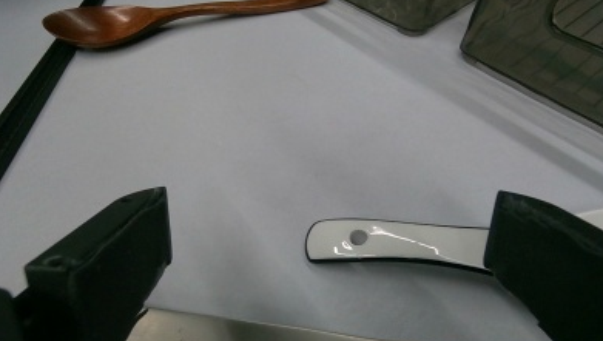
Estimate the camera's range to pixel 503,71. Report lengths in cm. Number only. 17.3
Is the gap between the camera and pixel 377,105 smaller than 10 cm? Nope.
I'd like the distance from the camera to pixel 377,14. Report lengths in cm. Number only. 21.3
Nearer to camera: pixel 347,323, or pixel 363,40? pixel 347,323
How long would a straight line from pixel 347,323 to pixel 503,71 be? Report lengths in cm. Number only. 14.8
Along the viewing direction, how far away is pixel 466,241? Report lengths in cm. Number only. 11.6
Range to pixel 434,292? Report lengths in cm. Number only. 11.5
